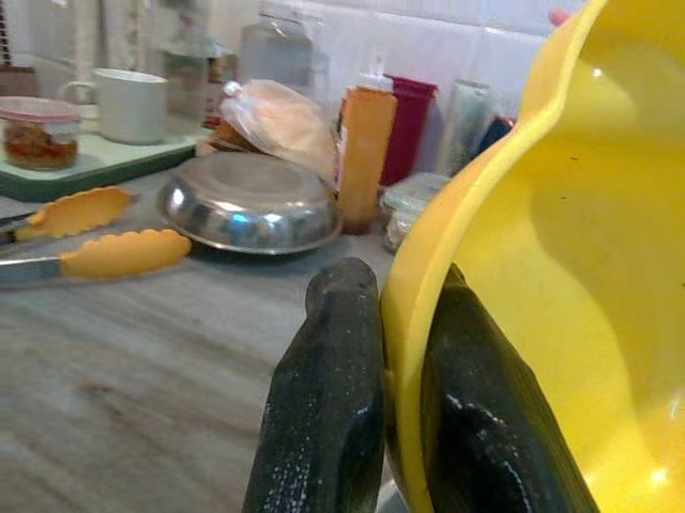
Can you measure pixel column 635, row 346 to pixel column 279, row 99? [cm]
46.0

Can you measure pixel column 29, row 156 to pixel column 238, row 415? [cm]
38.0

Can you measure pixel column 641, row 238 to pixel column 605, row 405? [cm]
5.4

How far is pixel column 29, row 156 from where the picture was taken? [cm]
44.0

